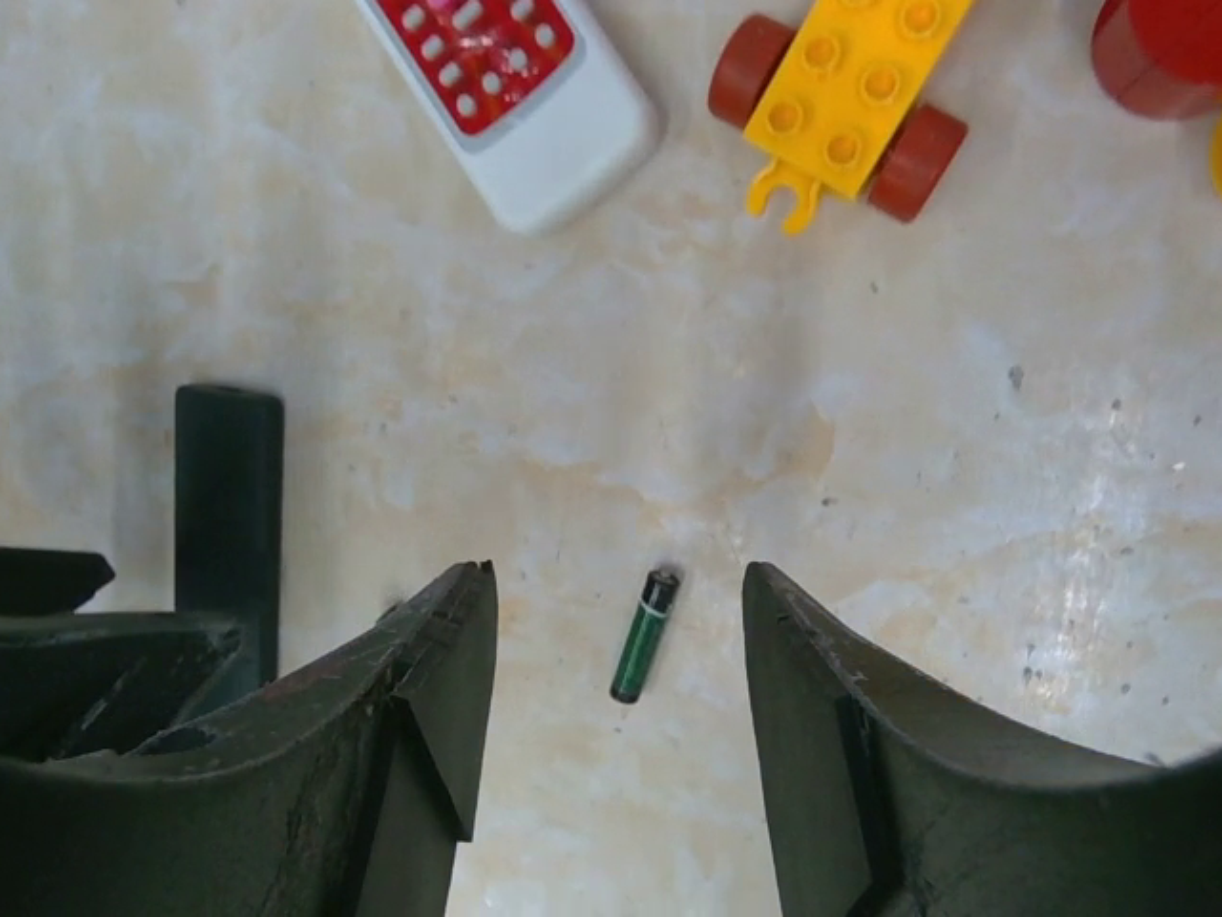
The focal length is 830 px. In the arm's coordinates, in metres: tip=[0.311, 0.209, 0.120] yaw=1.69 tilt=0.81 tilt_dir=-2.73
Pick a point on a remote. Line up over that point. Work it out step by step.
Remote: at (514, 71)
Going straight down, the gripper lands at: (719, 498)
Gap right in the image ≈ -0.053 m
Gap up in the image ≈ 0.118 m
Image right, in the arm's axes = (cos(yaw), sin(yaw)) = (cos(1.69), sin(1.69)) = (-0.119, 0.993)
Image up, in the arm's axes = (-sin(yaw), cos(yaw)) = (-0.993, -0.119)
Move = gap right × image right + gap up × image up = -0.053 × (-0.119, 0.993) + 0.118 × (-0.993, -0.119) = (-0.111, -0.067) m
Goal = tip + move = (0.311, 0.209) + (-0.111, -0.067) = (0.200, 0.142) m
Length of the move = √((-0.111)² + (-0.067)²) = 0.130 m
Lined up to begin with (within 0.02 m)? 0.130 ≥ 0.02, so no
